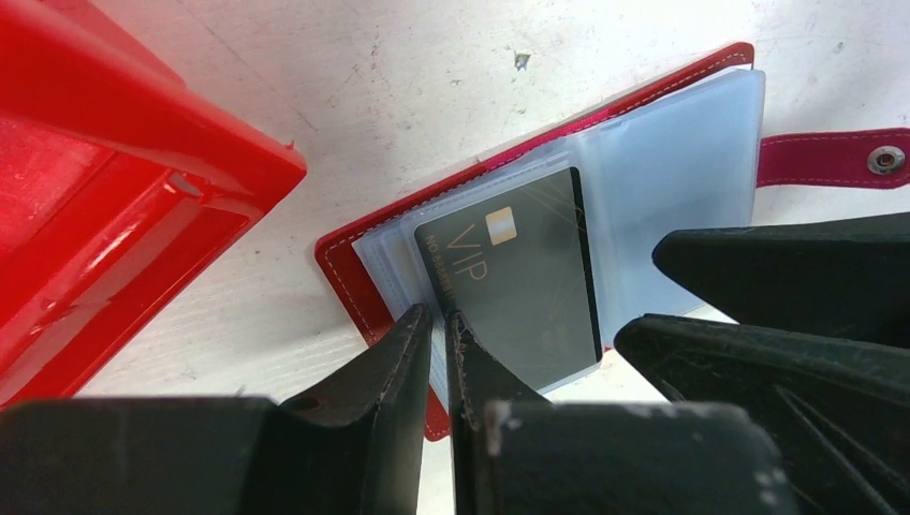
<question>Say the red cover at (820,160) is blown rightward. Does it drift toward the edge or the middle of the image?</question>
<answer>the edge</answer>
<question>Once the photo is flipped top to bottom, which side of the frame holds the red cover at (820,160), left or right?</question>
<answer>right</answer>
